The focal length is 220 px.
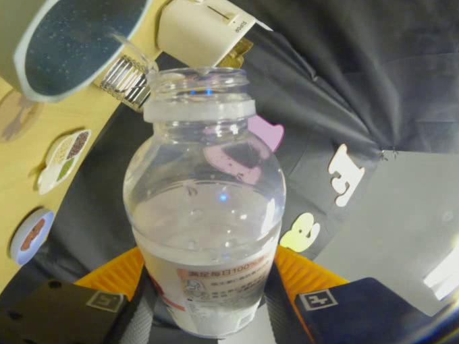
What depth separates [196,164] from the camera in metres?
0.07

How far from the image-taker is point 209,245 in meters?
0.07

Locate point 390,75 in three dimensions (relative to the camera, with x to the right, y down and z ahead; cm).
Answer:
(74.8, -47.5, 71.2)

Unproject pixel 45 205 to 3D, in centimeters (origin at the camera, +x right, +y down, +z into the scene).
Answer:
(-44.2, 10.7, 39.4)

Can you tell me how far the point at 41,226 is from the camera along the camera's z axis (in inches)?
14.12

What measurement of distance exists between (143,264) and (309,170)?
1045mm

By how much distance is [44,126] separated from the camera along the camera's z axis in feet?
0.74

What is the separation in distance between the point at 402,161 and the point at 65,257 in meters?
2.08

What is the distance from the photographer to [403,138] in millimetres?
1101

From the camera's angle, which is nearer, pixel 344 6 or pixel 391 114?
pixel 344 6

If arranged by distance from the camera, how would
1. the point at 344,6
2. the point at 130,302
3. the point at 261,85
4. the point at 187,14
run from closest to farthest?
1. the point at 130,302
2. the point at 187,14
3. the point at 344,6
4. the point at 261,85

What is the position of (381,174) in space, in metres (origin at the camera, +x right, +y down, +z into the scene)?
(1.057, 0.040, 1.286)

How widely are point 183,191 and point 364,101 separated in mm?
1254

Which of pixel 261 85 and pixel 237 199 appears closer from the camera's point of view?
pixel 237 199

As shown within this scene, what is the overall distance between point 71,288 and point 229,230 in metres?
0.08

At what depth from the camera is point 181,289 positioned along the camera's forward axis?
8.5 cm

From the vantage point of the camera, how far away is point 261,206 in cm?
8.1

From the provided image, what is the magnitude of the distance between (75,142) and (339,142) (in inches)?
46.77

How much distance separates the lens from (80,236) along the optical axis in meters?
0.65

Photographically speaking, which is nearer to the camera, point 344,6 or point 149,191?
point 149,191

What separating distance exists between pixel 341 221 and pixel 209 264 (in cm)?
142.6

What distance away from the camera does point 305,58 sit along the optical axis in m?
0.88

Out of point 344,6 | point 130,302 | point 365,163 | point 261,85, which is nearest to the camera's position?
point 130,302
